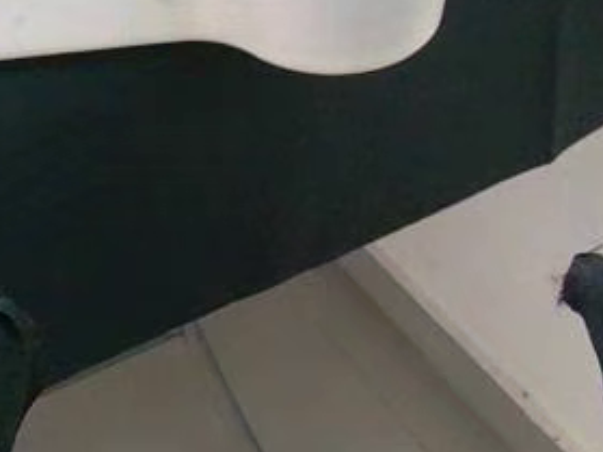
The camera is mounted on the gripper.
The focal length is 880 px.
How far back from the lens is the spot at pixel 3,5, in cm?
20.9 centimetres
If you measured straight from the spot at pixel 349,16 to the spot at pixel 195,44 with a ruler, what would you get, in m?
0.053 metres
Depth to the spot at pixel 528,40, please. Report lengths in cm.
31.6 centimetres
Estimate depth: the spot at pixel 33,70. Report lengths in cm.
22.8 centimetres
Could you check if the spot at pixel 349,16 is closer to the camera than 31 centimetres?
Yes
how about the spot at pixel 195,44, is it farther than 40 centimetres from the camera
No
